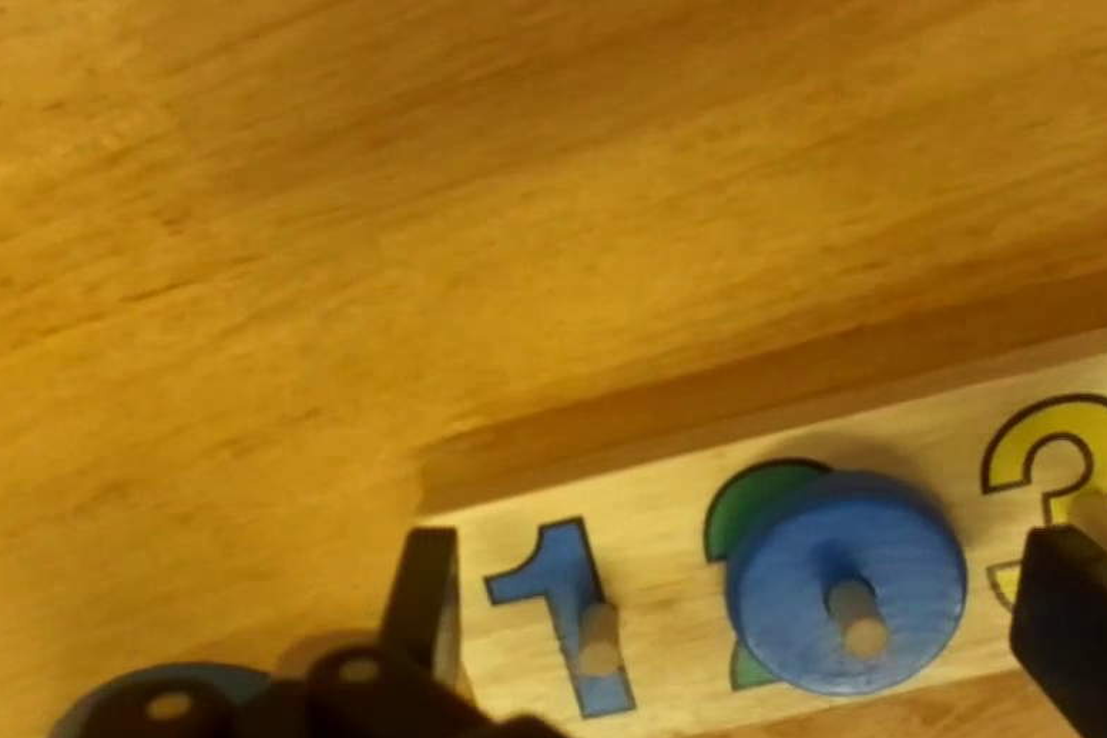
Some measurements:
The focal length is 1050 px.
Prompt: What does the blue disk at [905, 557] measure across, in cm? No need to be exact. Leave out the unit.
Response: 4

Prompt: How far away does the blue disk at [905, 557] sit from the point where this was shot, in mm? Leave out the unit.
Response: 164

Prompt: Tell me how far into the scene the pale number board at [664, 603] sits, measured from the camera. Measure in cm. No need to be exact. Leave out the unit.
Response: 18

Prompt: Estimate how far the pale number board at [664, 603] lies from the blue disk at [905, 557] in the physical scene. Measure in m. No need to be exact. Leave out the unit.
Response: 0.04

